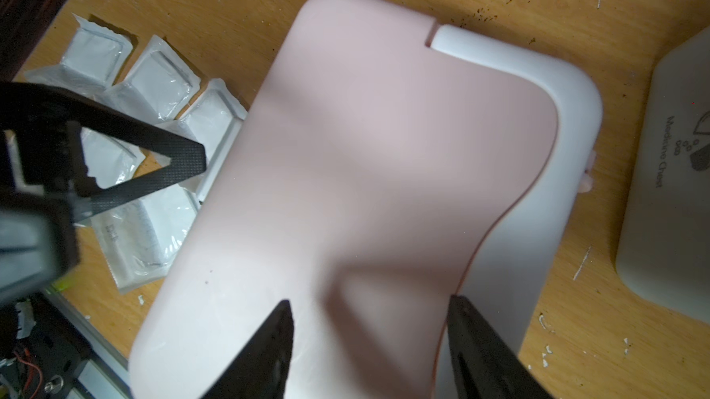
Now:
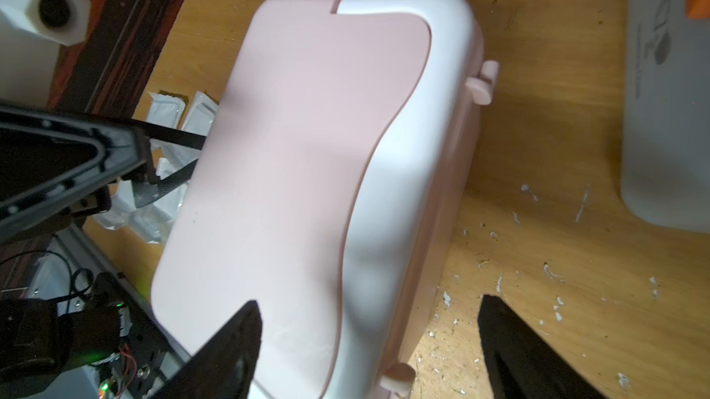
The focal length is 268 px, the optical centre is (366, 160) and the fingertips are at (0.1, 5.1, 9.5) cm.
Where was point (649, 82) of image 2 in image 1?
[676, 180]
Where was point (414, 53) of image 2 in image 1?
[538, 135]
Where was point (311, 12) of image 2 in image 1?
[397, 33]
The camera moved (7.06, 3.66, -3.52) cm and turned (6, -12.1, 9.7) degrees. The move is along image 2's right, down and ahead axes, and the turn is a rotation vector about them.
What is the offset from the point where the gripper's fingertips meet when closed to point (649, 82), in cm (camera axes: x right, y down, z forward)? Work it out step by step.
Same point in image 1: (676, 180)
Lens distortion: small
Without the rotation = (676, 180) rotated by (-6, 12.1, -9.7) degrees = (857, 143)
Parallax in x = 857 − 649 = 208 px
Pixels from centre = 857 − 366 = 491 px
Depth = (focal length × move right − pixels from centre × move ahead) / parallax = (268 × 7.06 − 491 × (-3.52)) / 208 = (1892.08 − (-1728.32)) / 208 = 3620.4 / 208 = 17.4 cm
Right of the camera ≈ 18.5 cm
Down from the camera ≈ -4.7 cm
From the fingertips = (right, down, depth) − fingertips = (18.5, -4.7, 17.4) − (0.1, 5.1, 9.5) = (18.4, -9.8, 7.9) cm
Would the fingertips close on that exact spot? no
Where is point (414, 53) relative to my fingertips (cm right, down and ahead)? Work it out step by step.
Same point in image 1: (538, 135)
Lens distortion: small
Without the rotation = (538, 135) rotated by (-6, 12.1, -9.7) degrees = (623, 122)
Parallax in x = 623 − 414 = 209 px
Pixels from centre = 623 − 366 = 257 px
Depth = (focal length × move right − pixels from centre × move ahead) / parallax = (268 × 7.06 − 257 × (-3.52)) / 209 = (1892.08 − (-904.64)) / 209 = 2796.72 / 209 = 13.4 cm
Right of the camera ≈ 2.4 cm
Down from the camera ≈ -5.0 cm
From the fingertips = (right, down, depth) − fingertips = (2.4, -5.0, 13.4) − (0.1, 5.1, 9.5) = (2.3, -10.1, 3.9) cm
Would the fingertips close on that exact spot? no
